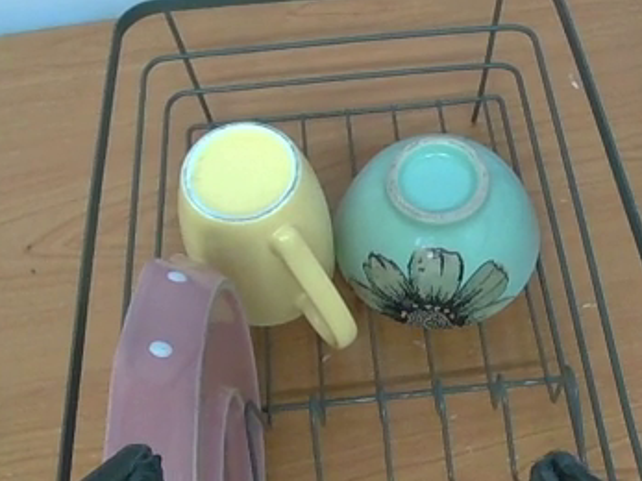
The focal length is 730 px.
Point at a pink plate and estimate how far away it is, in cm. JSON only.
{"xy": [184, 398], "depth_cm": 22.6}
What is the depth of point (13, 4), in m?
0.555
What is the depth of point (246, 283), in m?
0.357
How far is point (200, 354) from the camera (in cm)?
24.2
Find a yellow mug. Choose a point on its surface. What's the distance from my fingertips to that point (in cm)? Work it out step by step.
Where the fingertips would meet: pixel (348, 476), depth ≈ 9.6 cm
Yellow mug: pixel (254, 215), depth ≈ 33.4 cm
Ahead = object depth - fingertip depth = 33.4 - 9.6 = 23.8 cm
Right of the fingertips ≈ -4.0 cm
Down from the fingertips ≈ -3.9 cm
Distance = √(ahead² + right² + down²) = √(23.8² + (-4.0)² + (-3.9)²) = 24.4 cm
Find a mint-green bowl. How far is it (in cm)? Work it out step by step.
Location: (435, 222)
Edges: (367, 165), (506, 303)
Apparent size = √((506 - 367)² + (303 - 165)²) = 196 px
True size ≈ 10.7 cm
Distance = focal length · true size / apparent size = 730 · 10.7 / 196 = 39.9 cm
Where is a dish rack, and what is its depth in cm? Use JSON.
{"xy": [406, 435], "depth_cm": 39.9}
